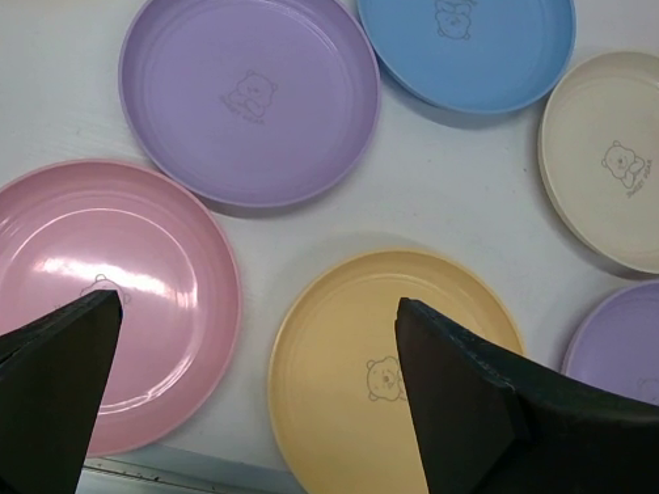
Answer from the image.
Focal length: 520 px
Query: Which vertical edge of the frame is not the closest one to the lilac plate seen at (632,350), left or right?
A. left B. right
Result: A. left
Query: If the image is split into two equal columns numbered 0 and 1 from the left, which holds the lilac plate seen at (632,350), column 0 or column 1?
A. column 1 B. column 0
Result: A. column 1
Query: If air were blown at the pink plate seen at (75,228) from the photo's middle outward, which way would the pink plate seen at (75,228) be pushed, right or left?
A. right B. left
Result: B. left
